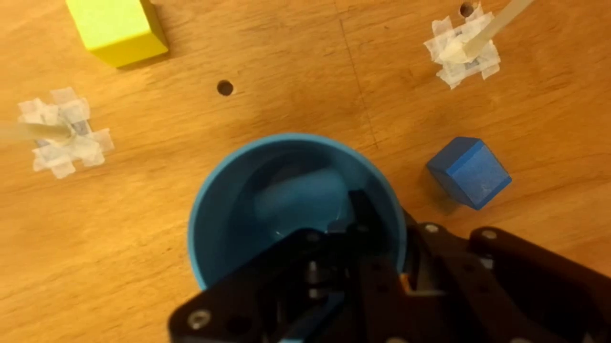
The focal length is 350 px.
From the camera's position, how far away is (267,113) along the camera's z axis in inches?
8.61

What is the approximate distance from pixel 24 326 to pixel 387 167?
256mm

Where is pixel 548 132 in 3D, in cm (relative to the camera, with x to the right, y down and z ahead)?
(16.5, -2.8, 24.0)

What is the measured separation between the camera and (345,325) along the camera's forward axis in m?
0.08

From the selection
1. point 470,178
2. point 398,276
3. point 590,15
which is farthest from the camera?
point 590,15

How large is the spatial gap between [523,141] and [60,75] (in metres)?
0.29

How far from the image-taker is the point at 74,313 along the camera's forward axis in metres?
0.23

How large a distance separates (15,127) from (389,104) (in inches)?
7.91

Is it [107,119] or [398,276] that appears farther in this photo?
[107,119]

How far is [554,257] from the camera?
0.11 meters

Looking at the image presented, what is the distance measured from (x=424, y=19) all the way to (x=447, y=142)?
0.08 meters

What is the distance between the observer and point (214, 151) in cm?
21.9

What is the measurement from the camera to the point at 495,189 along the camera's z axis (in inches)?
8.28

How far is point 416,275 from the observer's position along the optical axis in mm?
119

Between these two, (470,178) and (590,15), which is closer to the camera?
(470,178)

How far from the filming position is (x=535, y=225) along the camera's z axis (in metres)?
0.25

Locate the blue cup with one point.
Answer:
[224, 224]

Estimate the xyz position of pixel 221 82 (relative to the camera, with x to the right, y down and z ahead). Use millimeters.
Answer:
(-52, -55, 213)
